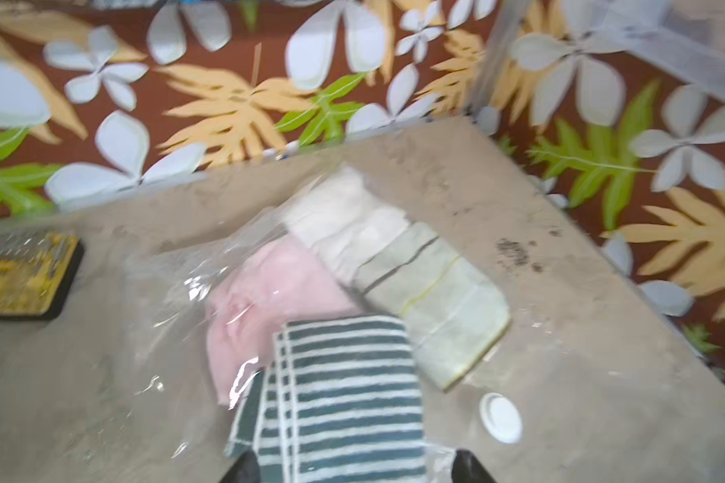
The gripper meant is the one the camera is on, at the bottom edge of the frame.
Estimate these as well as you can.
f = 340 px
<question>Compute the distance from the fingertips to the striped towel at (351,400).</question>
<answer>0.274m.</answer>
